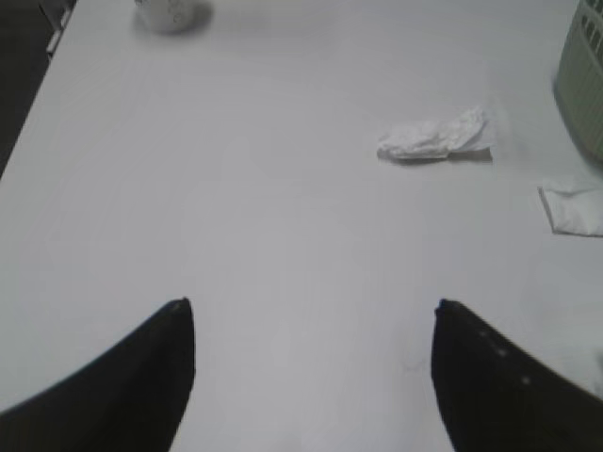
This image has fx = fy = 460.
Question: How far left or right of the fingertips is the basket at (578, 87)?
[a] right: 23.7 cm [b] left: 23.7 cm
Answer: [a]

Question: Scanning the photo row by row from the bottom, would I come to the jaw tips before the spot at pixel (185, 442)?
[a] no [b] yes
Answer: [a]

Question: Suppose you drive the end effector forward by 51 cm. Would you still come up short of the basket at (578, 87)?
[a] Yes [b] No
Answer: [b]

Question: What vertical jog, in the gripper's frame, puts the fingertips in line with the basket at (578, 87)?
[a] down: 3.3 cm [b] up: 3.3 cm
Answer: [b]

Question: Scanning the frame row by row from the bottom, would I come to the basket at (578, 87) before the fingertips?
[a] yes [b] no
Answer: [b]

